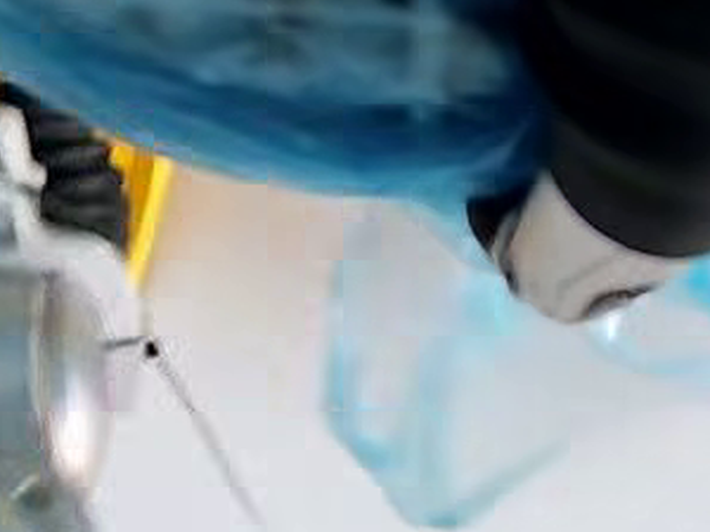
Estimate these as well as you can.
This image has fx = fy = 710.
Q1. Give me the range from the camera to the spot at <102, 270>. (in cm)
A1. 19.5cm.

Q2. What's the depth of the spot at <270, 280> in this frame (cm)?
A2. 34.3cm.

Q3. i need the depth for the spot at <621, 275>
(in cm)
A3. 9.2cm.

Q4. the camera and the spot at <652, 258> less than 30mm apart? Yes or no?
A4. No.

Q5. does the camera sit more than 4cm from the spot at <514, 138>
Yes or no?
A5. Yes.

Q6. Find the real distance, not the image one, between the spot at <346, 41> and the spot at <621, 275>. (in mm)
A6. 49mm.

